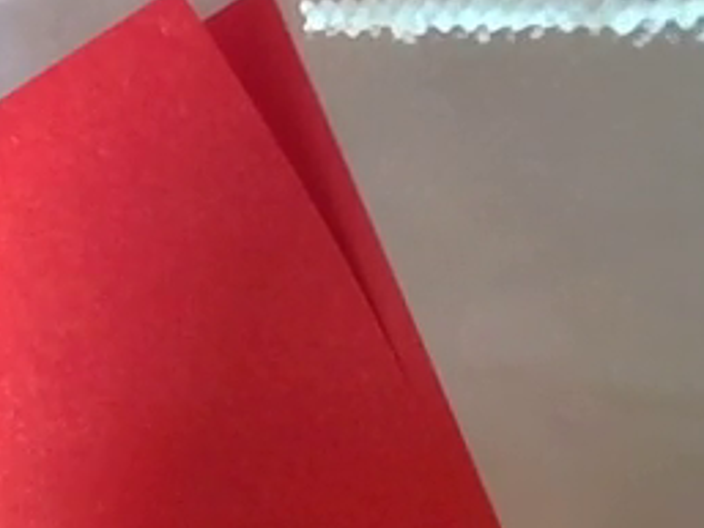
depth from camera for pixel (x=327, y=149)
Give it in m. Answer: Roughly 0.077 m
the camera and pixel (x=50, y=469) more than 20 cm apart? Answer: Nope
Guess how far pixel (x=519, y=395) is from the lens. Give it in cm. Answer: Roughly 7.5 cm
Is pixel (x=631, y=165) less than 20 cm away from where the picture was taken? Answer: Yep
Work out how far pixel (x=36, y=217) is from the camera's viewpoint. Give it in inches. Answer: Roughly 3.5 in
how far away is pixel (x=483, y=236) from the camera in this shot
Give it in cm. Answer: Roughly 7.3 cm
